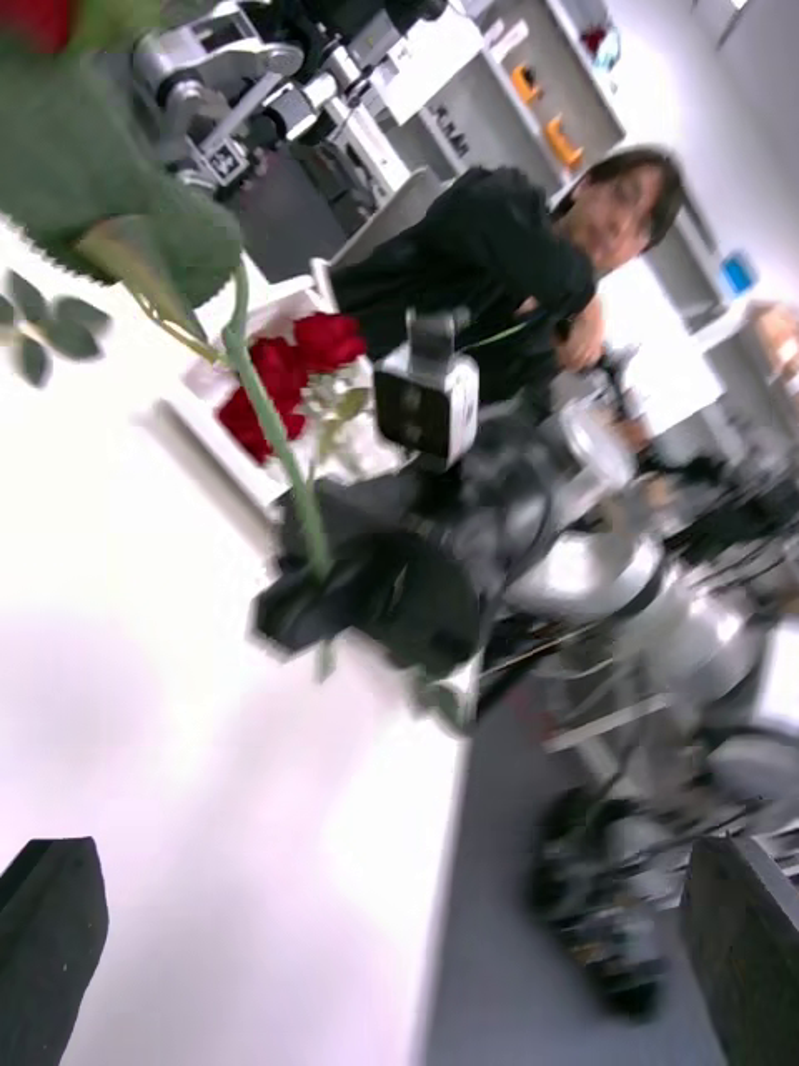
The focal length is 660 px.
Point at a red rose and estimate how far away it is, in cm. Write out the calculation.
Pixel: (317, 342)
Edge pixels: (318, 314), (339, 368)
Size in the image = sqrt((339 - 318)^2 + (368 - 314)^2) = 58 px
Actual size ≈ 6.6 cm
Depth = focal length * actual size / size in the image = 660 * 6.6 / 58 = 75.1 cm
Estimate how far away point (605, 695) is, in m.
3.035
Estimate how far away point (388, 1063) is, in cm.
45.2
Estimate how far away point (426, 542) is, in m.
0.269
